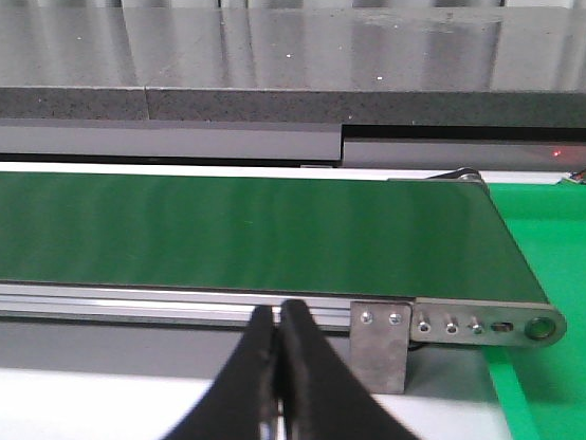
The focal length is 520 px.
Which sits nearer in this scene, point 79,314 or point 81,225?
point 79,314

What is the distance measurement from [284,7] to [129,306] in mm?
1009

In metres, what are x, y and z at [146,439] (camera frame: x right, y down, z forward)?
(-0.083, 0.124, 0.298)

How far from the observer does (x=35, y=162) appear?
0.639 meters

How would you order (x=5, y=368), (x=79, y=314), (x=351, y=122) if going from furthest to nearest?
(x=351, y=122) → (x=5, y=368) → (x=79, y=314)

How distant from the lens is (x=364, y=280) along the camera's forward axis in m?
0.309

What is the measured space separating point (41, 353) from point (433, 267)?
0.265 m

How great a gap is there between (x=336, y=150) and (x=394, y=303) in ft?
1.108

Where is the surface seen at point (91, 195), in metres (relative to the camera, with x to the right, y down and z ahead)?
(-0.157, -0.019, 0.402)

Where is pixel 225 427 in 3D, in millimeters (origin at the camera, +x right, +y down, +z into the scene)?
(-9, 27, 70)

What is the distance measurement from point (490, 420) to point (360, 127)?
36.4cm

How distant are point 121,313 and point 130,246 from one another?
0.156ft

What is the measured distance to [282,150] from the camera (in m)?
0.612

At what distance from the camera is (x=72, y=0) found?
3.862 feet

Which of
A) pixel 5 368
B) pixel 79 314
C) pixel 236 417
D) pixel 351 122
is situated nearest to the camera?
pixel 236 417

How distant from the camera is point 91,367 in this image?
13.55 inches

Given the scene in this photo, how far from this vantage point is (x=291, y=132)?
1.963 ft

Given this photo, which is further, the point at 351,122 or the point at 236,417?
the point at 351,122

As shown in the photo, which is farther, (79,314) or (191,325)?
(191,325)

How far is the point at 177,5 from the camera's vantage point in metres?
1.158

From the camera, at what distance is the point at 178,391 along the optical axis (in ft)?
1.077

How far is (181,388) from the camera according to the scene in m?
0.330

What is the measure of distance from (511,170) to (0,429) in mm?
548
